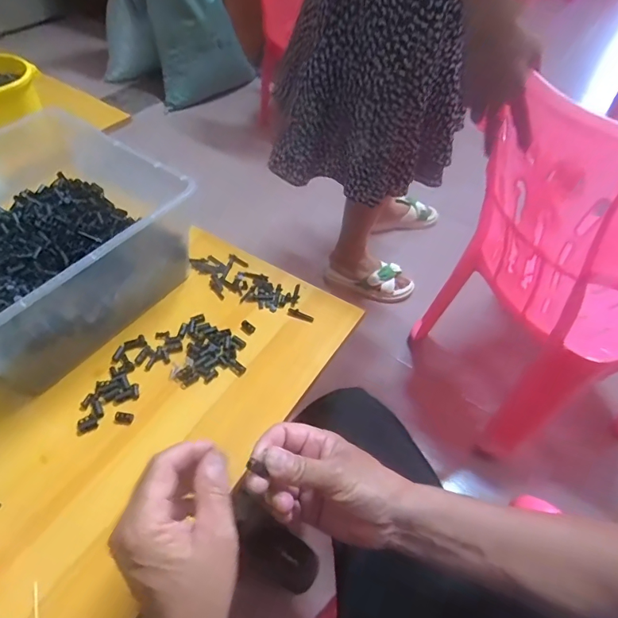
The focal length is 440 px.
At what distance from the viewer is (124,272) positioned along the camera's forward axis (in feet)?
1.805

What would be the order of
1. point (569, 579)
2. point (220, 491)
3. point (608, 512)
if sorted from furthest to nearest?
point (608, 512)
point (569, 579)
point (220, 491)

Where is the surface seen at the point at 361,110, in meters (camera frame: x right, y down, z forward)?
(0.088, -0.332, 0.753)

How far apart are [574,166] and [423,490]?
42.7 centimetres

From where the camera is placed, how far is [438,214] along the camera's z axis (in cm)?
140.8

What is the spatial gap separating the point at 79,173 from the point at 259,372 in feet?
1.342

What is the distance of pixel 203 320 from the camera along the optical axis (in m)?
0.558

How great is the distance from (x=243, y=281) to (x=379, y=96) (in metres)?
0.391

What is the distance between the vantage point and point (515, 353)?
3.802ft

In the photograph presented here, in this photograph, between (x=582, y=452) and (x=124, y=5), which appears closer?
(x=582, y=452)

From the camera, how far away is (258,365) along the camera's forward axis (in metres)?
0.525

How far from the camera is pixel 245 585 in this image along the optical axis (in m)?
0.764

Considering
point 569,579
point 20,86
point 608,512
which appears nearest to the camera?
point 569,579

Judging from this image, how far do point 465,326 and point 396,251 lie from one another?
0.416 metres

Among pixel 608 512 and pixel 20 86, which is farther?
pixel 608 512

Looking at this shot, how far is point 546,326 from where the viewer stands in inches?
29.69

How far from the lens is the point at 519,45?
2.260ft

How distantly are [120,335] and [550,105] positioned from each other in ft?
1.893

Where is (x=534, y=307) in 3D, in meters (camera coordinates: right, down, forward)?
(0.386, -0.003, 0.771)

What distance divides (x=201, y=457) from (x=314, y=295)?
31.4cm

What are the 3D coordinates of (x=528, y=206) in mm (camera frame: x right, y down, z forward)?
(330, -153, 680)

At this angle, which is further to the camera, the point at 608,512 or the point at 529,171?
the point at 608,512

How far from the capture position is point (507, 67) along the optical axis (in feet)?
2.416
